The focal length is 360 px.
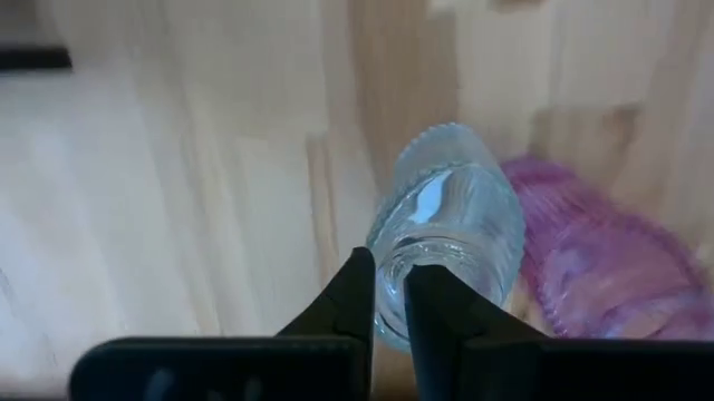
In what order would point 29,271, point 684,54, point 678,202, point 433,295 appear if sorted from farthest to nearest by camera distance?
point 29,271 → point 678,202 → point 684,54 → point 433,295

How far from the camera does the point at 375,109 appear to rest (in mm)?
160

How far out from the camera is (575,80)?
0.487 ft

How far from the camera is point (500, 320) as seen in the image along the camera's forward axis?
64mm

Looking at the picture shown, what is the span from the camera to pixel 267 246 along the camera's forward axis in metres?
0.189

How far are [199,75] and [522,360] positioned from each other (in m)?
0.167

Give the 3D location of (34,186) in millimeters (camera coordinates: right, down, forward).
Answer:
(-171, -9, 188)

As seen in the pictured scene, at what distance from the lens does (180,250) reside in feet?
0.638

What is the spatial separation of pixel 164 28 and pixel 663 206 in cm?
23.7

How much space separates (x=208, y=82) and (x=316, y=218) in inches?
3.14

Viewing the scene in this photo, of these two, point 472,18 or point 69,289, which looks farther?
point 69,289

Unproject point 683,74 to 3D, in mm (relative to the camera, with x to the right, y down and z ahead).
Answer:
(130, -52, 144)

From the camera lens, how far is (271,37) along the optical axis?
6.01 inches

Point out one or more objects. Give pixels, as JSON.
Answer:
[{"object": "pink vase", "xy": [604, 267]}]

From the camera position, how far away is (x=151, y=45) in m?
0.158

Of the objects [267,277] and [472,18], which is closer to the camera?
[472,18]

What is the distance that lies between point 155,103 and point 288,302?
121mm

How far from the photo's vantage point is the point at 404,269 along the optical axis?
0.105 metres
